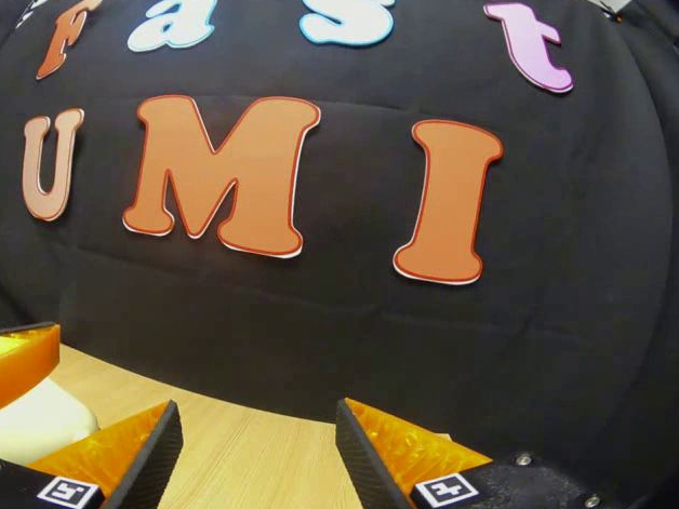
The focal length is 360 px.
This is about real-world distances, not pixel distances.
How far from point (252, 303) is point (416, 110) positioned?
471mm

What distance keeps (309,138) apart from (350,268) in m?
0.251

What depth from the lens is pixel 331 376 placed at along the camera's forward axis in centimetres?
60.5

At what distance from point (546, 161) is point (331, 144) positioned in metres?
0.395

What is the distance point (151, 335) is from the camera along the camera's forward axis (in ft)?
2.027

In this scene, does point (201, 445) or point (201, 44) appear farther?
point (201, 44)

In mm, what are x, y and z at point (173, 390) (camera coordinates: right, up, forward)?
(-338, -337, 629)

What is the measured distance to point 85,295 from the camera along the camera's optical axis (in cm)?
61.5

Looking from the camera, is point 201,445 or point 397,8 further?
point 397,8

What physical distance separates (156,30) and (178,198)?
1.545ft

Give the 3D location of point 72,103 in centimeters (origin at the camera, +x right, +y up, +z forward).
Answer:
(-60.0, 41.9, 56.6)

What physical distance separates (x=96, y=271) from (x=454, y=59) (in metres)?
0.863

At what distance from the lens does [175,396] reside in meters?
0.607

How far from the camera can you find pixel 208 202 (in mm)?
563

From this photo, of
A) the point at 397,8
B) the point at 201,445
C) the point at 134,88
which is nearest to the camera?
the point at 201,445

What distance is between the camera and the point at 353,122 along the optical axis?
54.1cm

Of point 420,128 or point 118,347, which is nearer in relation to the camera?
point 420,128

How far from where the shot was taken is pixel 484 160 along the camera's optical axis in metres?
0.536

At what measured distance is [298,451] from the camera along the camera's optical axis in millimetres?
522

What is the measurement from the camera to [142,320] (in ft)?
2.013

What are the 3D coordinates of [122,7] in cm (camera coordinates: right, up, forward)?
(-49.2, 73.8, 53.8)

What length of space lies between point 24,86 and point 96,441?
110.3 centimetres

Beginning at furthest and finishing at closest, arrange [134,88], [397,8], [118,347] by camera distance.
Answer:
[118,347]
[134,88]
[397,8]
